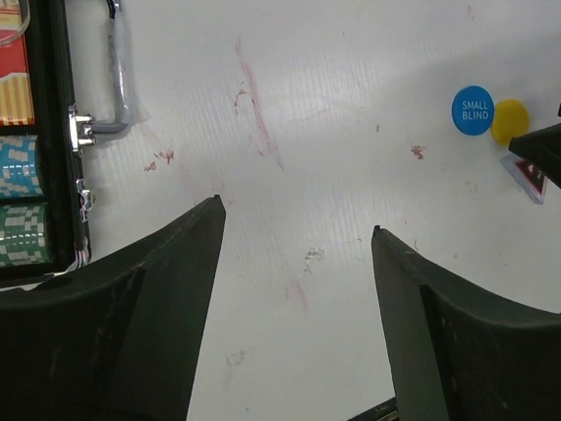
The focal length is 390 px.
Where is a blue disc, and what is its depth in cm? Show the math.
Position in the image: (473, 106)
Opposite edges: (473, 86), (473, 135)
Size in the image = 135 - 86 = 49 px
True size ≈ 4.9 cm
Depth = focal length × true size / size in the image = 390 × 4.9 / 49 = 39.0 cm
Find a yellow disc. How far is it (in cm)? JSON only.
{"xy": [512, 121], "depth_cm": 40.6}
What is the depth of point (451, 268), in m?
0.40
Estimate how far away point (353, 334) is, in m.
0.36
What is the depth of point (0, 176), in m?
0.23
